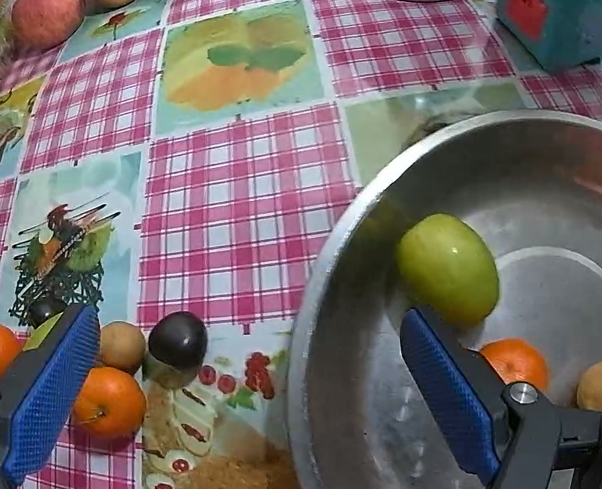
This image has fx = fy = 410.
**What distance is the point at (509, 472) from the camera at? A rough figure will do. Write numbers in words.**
Six centimetres.

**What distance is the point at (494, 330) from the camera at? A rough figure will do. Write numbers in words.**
Eighteen centimetres.

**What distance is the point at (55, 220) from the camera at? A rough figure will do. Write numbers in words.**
Twenty-four centimetres.

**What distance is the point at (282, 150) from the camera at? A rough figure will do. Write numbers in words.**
Twenty-three centimetres.

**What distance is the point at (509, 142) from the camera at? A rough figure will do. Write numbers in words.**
Eighteen centimetres.

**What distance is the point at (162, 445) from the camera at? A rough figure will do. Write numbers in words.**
Eighteen centimetres.

